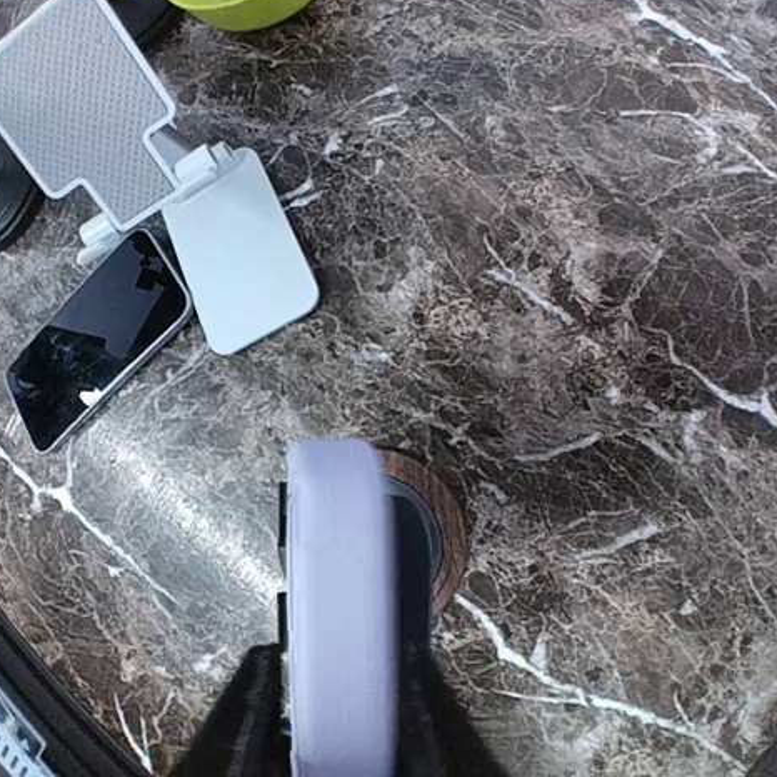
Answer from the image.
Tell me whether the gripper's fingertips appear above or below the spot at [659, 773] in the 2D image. Above
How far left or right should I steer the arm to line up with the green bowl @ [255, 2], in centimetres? 4.6 centimetres left
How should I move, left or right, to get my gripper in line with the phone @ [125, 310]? Left
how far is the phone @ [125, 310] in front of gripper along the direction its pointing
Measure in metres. About 0.240 metres
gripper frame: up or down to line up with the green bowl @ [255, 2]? Up
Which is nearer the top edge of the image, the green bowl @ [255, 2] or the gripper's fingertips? The green bowl @ [255, 2]
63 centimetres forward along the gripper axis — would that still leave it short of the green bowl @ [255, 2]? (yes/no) No
